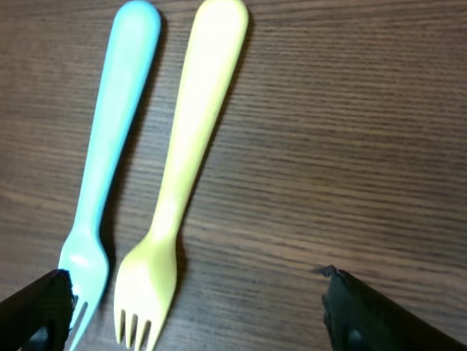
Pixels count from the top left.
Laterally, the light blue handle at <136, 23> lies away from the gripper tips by 1.0 inches left.
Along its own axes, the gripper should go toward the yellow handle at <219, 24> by 0.3 inches right and 2.6 inches up.
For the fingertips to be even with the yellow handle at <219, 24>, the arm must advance 2.8 inches.
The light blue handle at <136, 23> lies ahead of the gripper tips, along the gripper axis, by 3.2 inches.
